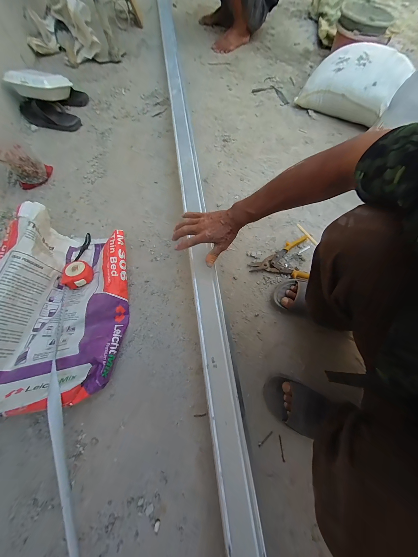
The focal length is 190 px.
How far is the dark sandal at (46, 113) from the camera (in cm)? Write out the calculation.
Endpoints: (19, 110), (81, 121)
Actual size ≈ 26.4 cm
Size in pixels = √((81 - 19)² + (121 - 110)²) = 63 px
Distance from the camera = focal length × actual size / size in pixels = 190 × 26.4 / 63 = 79.6 cm
